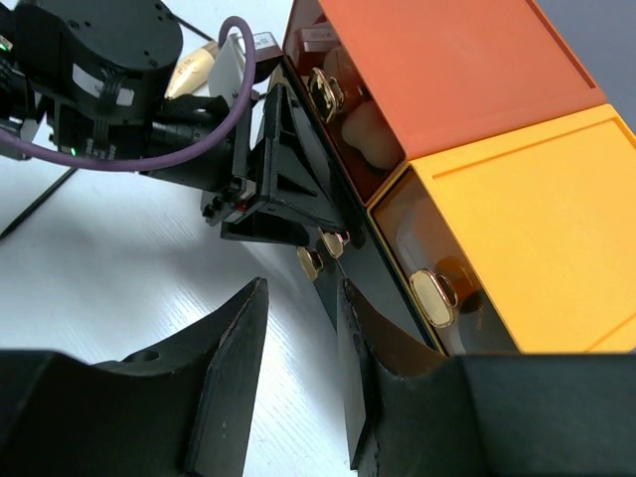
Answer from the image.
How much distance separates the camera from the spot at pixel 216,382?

3 inches

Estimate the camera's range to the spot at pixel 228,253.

17 inches

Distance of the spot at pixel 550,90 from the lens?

13 inches

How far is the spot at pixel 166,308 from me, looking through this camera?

15 inches

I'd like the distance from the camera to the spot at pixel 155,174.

11 inches

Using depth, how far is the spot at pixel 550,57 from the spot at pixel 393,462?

15 inches

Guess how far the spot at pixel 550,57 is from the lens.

13 inches

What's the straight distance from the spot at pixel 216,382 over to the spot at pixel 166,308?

13 inches

